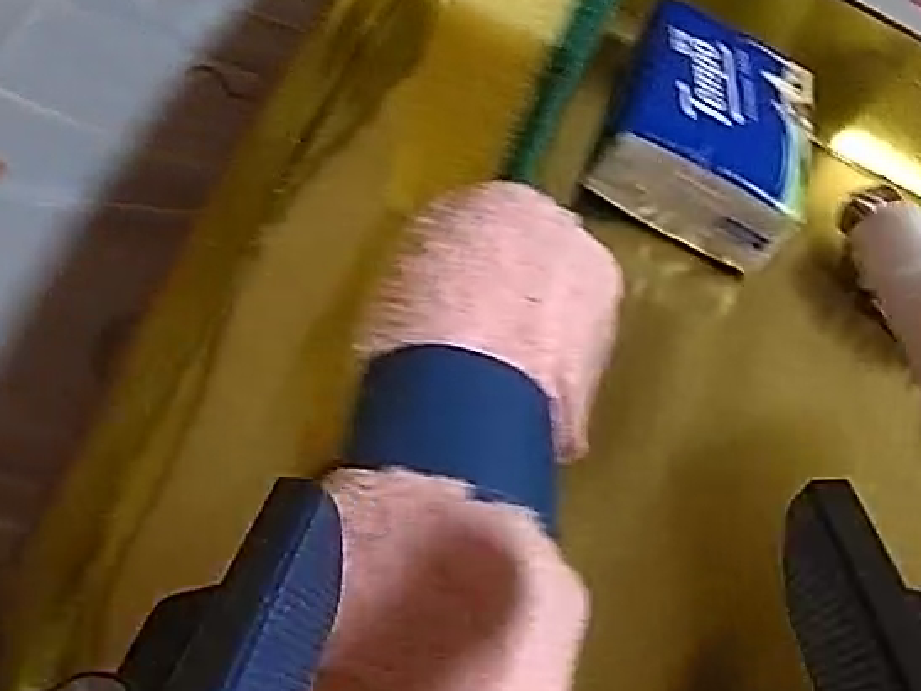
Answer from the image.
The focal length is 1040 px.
Prompt: left or right: which way must the blue tissue pack shift to be centred horizontally in the frame?
A. left
B. right
Response: A.

Prompt: Is the blue tissue pack skinnier than 70 mm?
A. Yes
B. No
Response: A.

